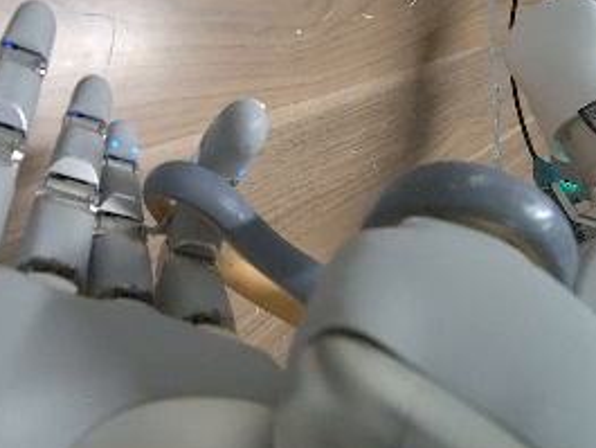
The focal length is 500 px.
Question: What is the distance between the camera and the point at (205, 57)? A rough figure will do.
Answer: 28 centimeters.

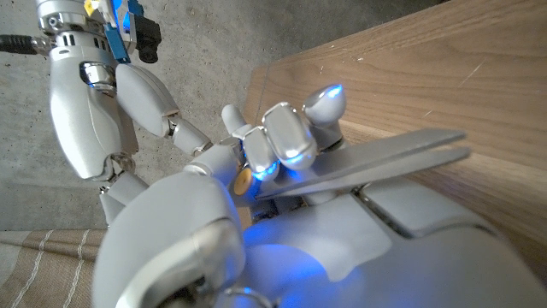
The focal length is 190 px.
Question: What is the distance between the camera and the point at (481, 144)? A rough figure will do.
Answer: 13 centimeters.

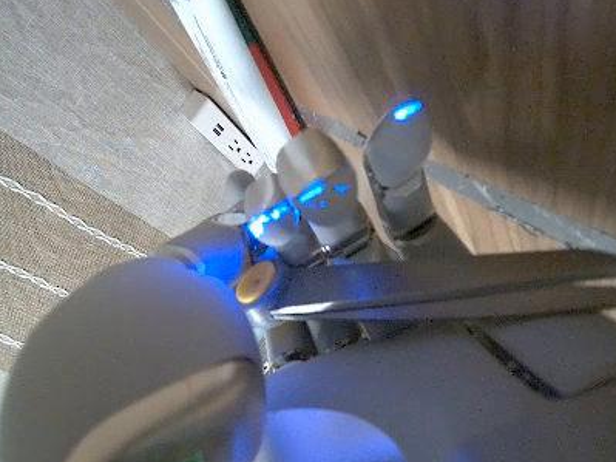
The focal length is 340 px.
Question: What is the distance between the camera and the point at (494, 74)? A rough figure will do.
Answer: 9 centimeters.

